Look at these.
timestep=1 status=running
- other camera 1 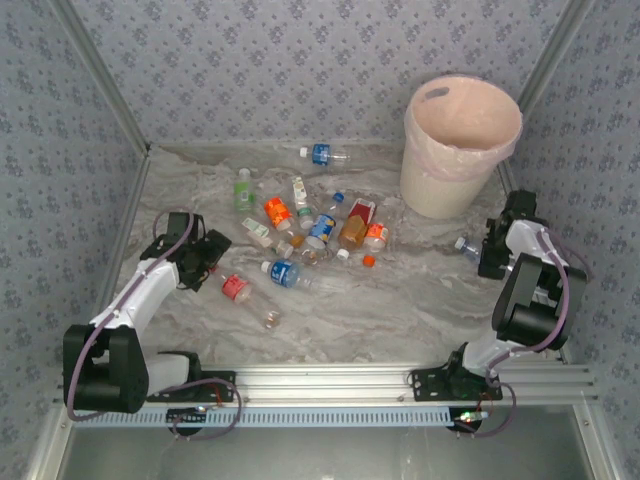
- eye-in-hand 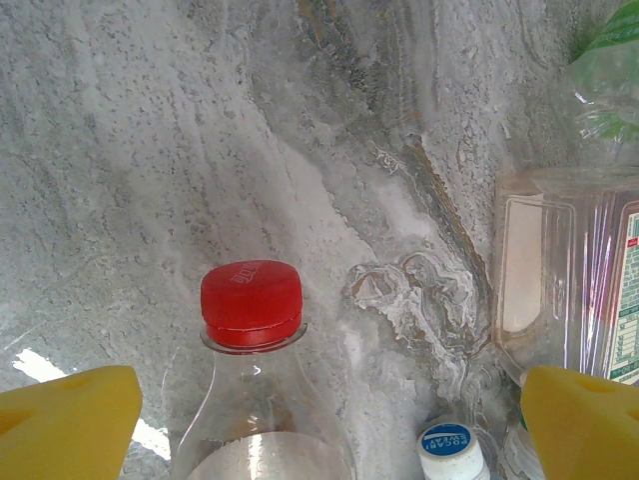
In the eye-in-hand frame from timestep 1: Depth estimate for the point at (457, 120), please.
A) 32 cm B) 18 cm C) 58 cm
B
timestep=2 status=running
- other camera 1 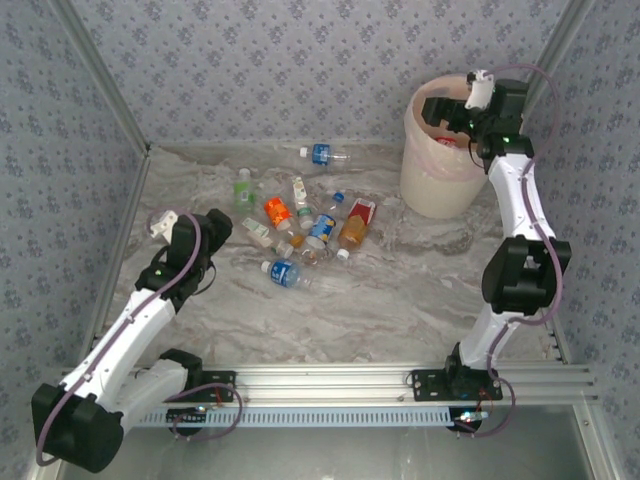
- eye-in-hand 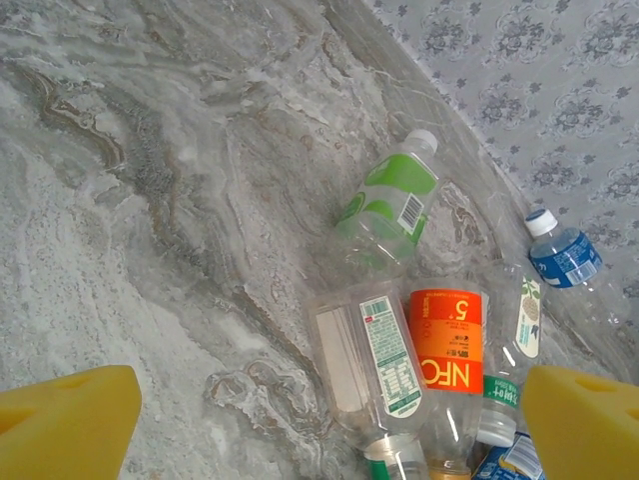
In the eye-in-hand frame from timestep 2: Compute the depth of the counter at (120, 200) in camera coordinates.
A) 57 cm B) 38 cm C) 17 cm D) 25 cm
D
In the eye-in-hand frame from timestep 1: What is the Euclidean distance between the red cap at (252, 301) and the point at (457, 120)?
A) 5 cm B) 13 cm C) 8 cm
B
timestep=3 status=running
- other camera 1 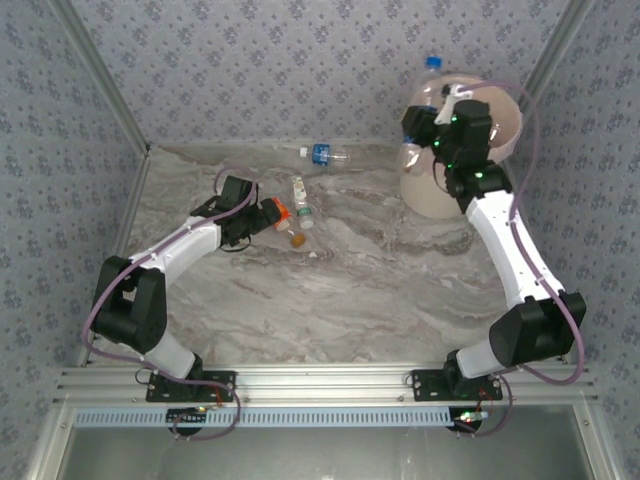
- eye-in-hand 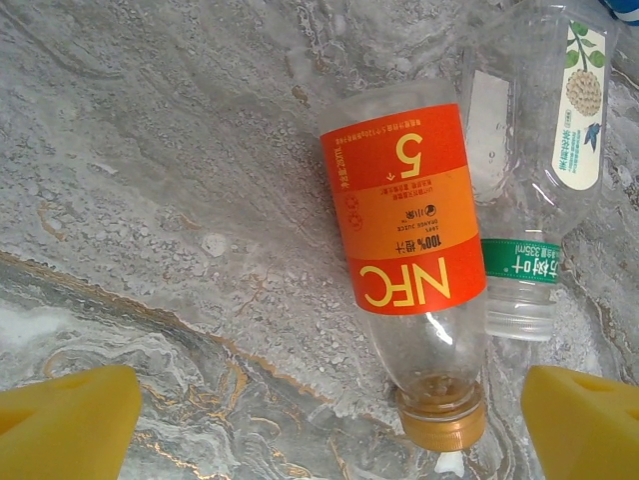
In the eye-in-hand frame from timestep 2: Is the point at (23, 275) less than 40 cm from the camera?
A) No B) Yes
B
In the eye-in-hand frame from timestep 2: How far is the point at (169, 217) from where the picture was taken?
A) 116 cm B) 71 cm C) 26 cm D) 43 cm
C
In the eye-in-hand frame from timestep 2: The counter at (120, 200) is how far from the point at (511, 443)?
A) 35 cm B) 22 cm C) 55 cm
A
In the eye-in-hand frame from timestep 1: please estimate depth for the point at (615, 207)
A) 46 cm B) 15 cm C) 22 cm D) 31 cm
B
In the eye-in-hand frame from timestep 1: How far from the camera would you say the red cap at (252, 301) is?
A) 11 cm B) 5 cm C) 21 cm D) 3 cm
A
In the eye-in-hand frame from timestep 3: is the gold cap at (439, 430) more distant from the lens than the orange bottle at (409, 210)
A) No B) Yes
B
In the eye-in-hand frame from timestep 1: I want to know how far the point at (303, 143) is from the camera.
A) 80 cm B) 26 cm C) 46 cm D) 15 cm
D
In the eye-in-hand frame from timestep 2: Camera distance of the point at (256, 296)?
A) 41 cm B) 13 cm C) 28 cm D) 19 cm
C
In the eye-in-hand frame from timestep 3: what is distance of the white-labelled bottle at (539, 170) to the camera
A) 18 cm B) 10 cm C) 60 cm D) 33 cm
A
